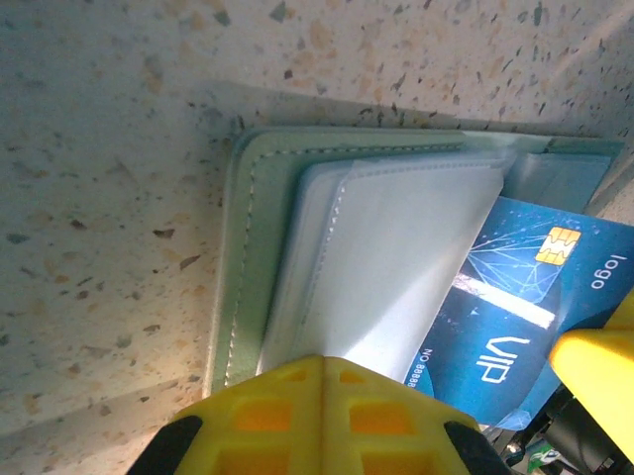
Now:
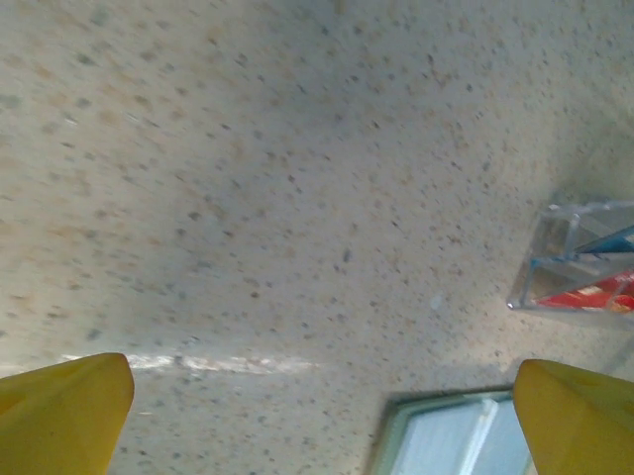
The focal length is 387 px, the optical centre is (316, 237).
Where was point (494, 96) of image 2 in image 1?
out of view
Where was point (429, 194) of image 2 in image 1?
out of view
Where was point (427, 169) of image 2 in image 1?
out of view
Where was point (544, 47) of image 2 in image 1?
out of view
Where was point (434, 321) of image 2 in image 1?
out of view
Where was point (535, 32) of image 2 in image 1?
out of view
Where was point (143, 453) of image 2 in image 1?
out of view
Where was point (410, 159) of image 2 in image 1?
out of view
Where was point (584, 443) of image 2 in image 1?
on the gripper
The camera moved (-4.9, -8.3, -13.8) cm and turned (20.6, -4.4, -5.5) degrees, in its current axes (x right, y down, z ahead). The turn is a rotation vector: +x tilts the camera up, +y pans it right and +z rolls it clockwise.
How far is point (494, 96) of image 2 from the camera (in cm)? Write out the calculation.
Match in image 1: out of view, so can't triangulate
Depth by eye ≈ 17.6 cm
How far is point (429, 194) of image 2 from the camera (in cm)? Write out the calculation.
Match in image 1: out of view, so can't triangulate
Depth by eye ≈ 17.3 cm
